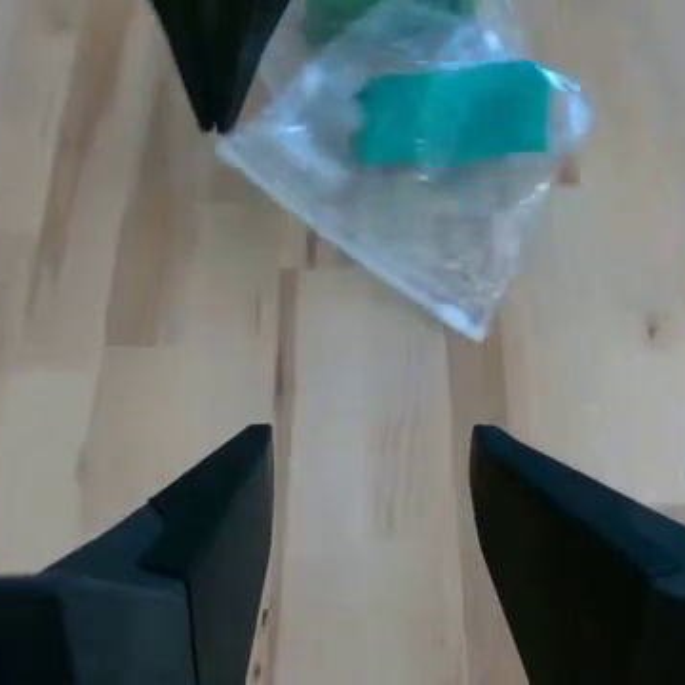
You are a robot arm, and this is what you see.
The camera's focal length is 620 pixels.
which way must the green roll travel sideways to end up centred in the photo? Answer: left
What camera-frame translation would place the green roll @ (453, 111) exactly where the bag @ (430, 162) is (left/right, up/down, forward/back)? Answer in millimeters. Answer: 14 to the left; 31 down; 4 back
